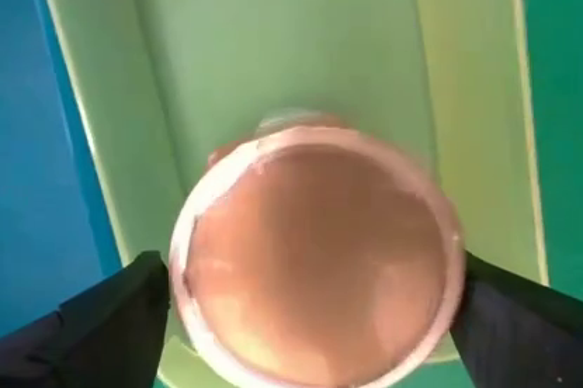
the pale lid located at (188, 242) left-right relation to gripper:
Left
